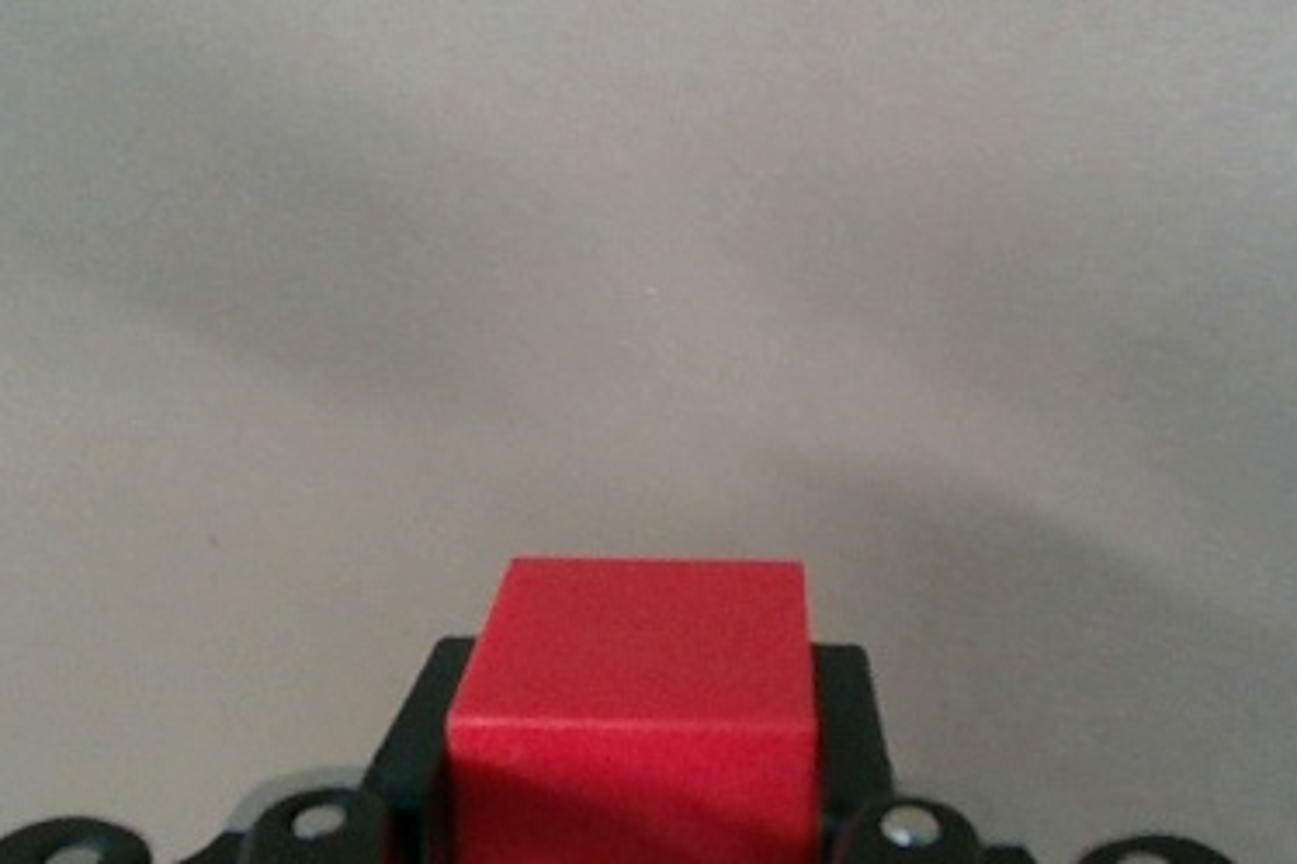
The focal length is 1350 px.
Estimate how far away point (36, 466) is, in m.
0.27
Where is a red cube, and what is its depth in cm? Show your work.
Position in the image: (632, 737)
Opposite edges: (456, 791), (816, 791)
Apparent size = 816 - 456 = 360 px
Real size: about 3.4 cm
Distance from the camera = focal length * real size / apparent size = 1350 * 3.4 / 360 = 12.8 cm
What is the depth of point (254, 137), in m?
0.25
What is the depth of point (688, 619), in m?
0.14
